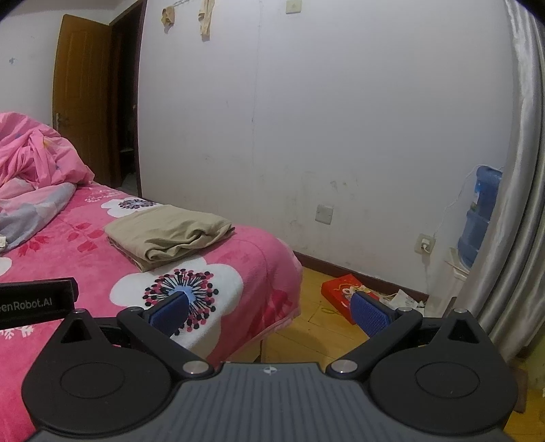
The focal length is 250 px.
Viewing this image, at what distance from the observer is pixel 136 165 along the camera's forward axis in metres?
1.92

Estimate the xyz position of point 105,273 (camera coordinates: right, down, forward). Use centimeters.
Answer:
(-32.2, 7.5, 41.1)

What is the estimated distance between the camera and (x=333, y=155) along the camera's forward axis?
3.535 ft

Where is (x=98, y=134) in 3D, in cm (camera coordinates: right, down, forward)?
(-174.6, -100.9, 197.4)

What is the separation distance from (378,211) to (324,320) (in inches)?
20.84

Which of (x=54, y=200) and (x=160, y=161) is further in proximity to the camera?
(x=160, y=161)

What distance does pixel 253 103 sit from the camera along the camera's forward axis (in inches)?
46.33

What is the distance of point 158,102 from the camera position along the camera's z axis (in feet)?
5.01

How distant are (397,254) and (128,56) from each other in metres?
2.73

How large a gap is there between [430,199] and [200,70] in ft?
4.63

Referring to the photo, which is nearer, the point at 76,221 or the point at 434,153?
the point at 76,221

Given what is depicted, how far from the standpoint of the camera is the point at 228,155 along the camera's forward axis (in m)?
1.37

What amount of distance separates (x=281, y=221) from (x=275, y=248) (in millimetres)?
806

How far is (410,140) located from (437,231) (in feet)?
1.31

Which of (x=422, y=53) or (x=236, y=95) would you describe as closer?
(x=422, y=53)

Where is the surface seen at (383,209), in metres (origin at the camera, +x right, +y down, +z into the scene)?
(0.484, -0.110, 1.042)

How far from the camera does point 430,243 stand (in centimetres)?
95.2

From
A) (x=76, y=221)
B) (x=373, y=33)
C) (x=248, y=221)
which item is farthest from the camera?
(x=248, y=221)

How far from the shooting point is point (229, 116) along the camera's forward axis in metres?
1.28

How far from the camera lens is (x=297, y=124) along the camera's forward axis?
110.8 centimetres

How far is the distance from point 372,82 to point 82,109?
236.3cm

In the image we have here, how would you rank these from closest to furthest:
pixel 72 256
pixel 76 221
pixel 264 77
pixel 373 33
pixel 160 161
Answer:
pixel 72 256
pixel 76 221
pixel 373 33
pixel 264 77
pixel 160 161

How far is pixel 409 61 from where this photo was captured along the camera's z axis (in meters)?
0.74
